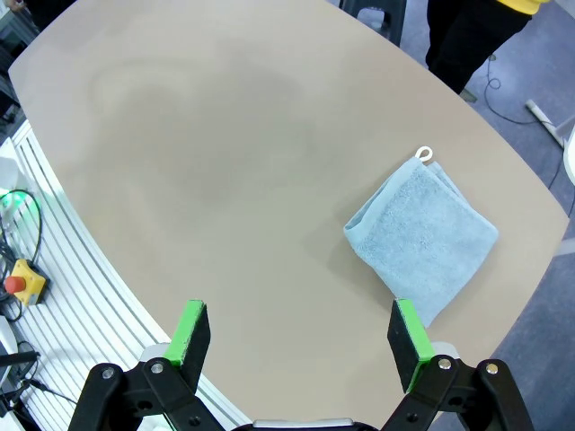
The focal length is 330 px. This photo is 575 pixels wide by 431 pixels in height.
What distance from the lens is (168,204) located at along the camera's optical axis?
18.17 inches

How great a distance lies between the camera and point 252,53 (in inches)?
20.14

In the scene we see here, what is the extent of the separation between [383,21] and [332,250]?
1327 mm

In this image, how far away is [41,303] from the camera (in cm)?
57.4

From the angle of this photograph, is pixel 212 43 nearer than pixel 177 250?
No

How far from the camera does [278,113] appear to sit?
1.589 ft

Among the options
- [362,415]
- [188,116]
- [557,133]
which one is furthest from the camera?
[557,133]

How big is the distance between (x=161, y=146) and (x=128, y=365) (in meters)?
0.421

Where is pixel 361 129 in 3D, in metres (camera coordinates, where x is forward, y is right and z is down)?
(0.474, 0.110, -0.136)

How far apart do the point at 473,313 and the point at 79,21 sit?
3.340ft

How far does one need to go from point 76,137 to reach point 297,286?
0.471m

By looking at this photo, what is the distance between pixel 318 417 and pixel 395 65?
0.568 m

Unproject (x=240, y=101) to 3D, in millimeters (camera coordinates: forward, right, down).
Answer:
(492, -77, -187)

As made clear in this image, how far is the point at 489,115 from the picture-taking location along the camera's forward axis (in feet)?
4.540

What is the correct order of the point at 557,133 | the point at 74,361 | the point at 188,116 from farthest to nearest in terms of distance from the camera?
1. the point at 557,133
2. the point at 74,361
3. the point at 188,116

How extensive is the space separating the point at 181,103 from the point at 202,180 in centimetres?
14.7

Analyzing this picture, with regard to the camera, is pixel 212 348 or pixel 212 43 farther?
pixel 212 43

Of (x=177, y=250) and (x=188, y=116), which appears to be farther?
(x=188, y=116)

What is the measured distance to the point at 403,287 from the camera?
0.389m

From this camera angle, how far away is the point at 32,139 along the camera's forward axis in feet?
2.159

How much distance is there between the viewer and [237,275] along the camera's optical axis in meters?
0.437

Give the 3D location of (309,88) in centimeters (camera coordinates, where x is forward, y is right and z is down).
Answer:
(49.2, 3.3, -21.0)

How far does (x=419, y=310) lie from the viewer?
0.386 m
